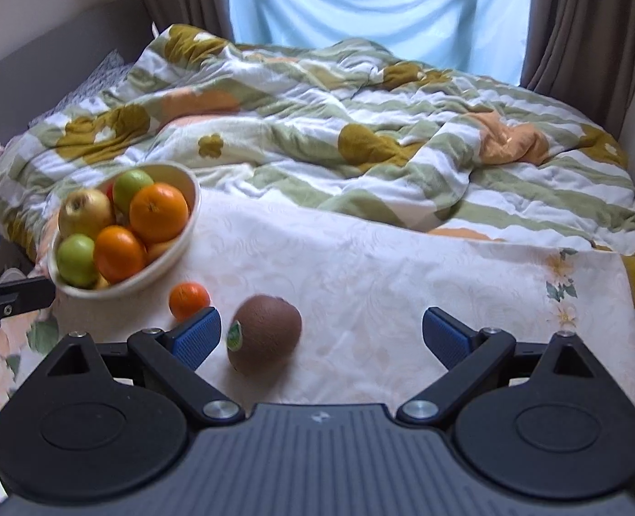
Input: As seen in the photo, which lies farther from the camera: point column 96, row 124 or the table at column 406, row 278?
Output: Probably point column 96, row 124.
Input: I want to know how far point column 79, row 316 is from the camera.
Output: The camera is 27.8 cm from point column 79, row 316.
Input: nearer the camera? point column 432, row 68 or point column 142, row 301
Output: Point column 142, row 301 is nearer.
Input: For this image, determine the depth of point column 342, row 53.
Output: 99.7 cm or so.
